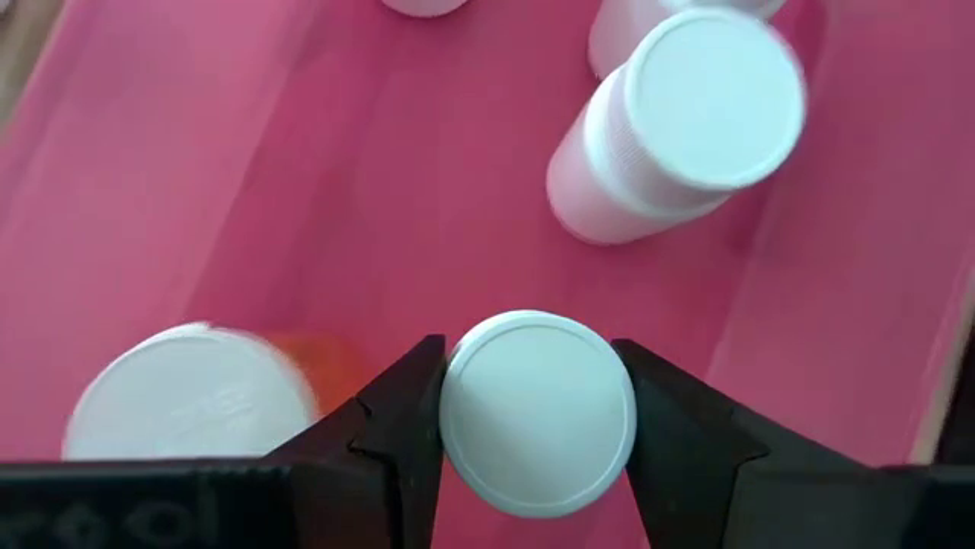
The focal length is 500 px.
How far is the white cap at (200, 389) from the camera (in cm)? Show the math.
True span ≈ 4.2 cm
Opposite edges: (82, 393), (309, 387)
Span in pixels = √((309 − 82)² + (393 − 387)²) = 227 px
Distance from the camera = focal length × true span / span in pixels = 500 × 4.2 / 227 = 9.3 cm
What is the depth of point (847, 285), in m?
0.167
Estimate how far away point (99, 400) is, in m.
0.093
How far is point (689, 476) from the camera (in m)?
0.072
